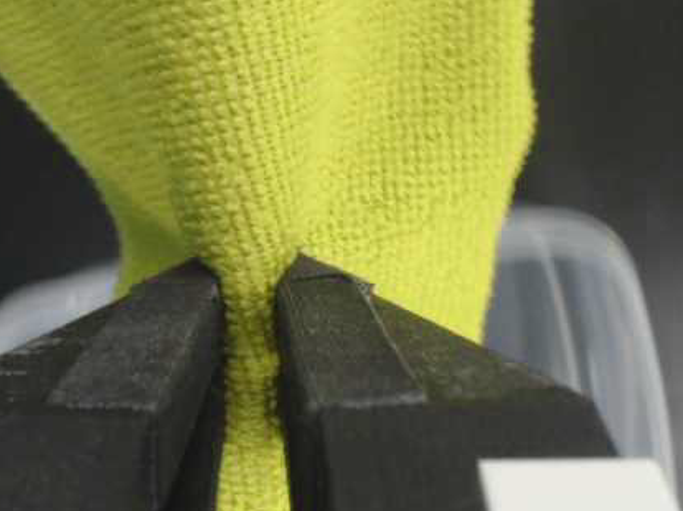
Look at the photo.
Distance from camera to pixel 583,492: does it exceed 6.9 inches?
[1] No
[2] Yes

1

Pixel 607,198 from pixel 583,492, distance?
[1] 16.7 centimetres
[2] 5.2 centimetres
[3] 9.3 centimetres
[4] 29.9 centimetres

4

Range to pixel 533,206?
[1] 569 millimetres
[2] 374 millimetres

2

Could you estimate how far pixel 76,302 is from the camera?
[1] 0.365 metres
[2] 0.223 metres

1

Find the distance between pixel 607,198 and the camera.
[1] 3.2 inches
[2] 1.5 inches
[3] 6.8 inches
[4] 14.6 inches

4

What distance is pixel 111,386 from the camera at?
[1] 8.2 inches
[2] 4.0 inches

2

